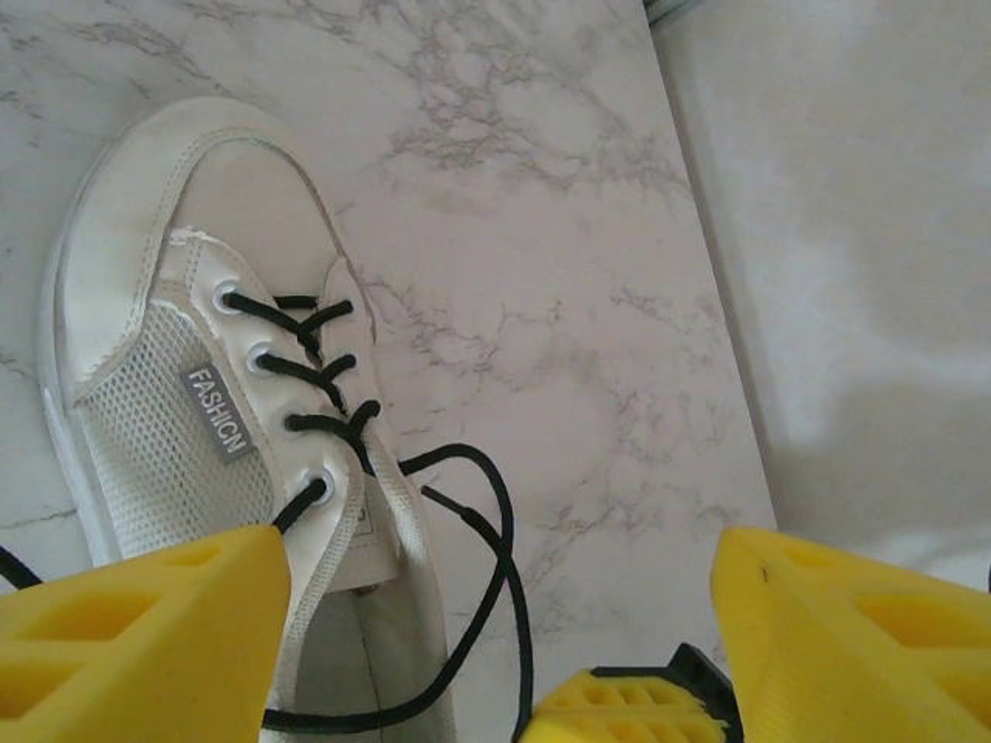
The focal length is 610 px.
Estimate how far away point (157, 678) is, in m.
0.061
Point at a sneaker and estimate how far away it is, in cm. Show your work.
Position in the image: (208, 333)
Opposite edges: (92, 556), (375, 381)
Span in pixels = sqrt((375 - 92)^2 + (556 - 381)^2) = 333 px
Real span ≈ 9.0 cm
Depth = focal length * real span / span in pixels = 610 * 9.0 / 333 = 16.5 cm
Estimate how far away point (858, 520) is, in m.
0.561
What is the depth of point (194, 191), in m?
0.172
